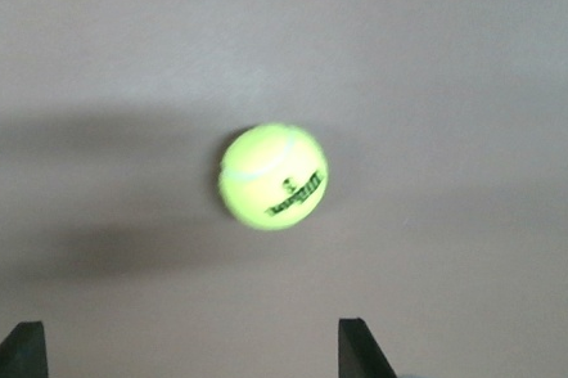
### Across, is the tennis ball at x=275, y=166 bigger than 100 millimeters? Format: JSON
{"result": false}

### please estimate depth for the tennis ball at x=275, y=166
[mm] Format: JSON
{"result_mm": 305}

